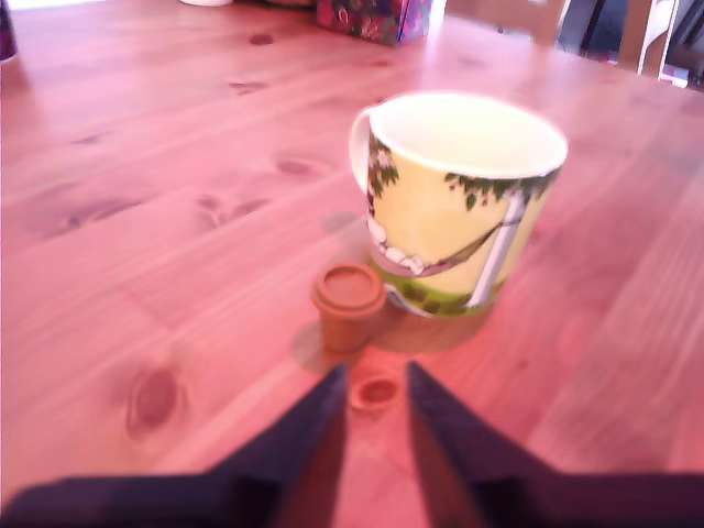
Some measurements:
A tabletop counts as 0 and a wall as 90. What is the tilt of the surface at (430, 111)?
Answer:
~70 deg
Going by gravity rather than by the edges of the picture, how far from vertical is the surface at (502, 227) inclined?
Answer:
~4 deg
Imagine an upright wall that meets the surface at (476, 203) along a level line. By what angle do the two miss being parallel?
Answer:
~1 deg
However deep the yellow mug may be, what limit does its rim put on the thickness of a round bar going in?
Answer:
~8 centimetres
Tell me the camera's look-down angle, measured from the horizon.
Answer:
~39 deg
